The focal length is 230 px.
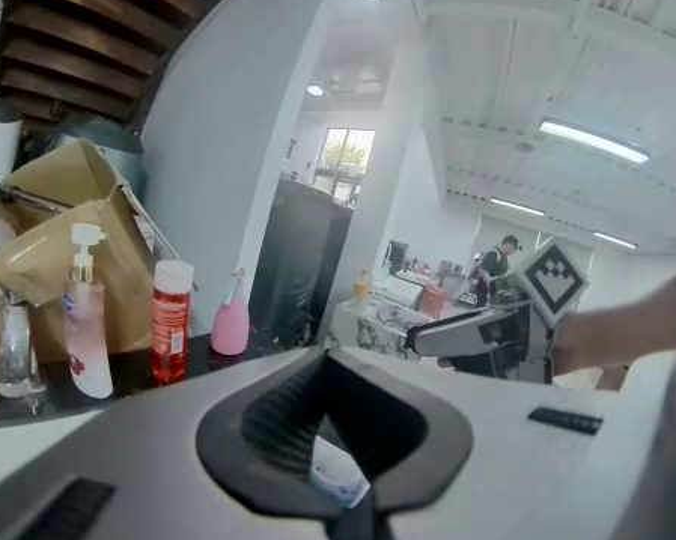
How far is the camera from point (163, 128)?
1.16m

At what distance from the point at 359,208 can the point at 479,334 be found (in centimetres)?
138.0

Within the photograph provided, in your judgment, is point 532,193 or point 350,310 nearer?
point 350,310

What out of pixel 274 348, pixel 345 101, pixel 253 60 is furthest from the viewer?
pixel 345 101

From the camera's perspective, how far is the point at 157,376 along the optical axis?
0.32m

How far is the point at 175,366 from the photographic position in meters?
0.33

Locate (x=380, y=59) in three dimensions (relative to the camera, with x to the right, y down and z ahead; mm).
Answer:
(466, -2132, 1721)

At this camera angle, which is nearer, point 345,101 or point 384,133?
point 384,133

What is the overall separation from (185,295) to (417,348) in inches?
12.98

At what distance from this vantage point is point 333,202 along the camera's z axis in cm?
131.9

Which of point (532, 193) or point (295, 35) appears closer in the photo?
point (295, 35)

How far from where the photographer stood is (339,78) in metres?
2.14

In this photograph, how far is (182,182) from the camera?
38.51 inches

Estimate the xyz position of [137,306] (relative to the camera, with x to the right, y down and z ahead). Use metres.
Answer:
(-0.353, 0.075, 0.323)

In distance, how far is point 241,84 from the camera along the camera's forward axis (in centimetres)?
75.5

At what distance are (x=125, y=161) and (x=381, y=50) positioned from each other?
235.6 centimetres

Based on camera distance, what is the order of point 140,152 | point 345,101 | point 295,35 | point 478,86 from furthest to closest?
1. point 345,101
2. point 478,86
3. point 140,152
4. point 295,35

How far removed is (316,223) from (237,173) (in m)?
0.58

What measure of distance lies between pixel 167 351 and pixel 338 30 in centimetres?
260.9

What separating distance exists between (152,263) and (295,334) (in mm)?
1180

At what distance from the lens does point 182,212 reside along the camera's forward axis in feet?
3.19

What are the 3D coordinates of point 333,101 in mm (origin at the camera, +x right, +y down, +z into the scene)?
(-40, -2300, 2591)

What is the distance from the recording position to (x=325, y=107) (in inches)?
104.73
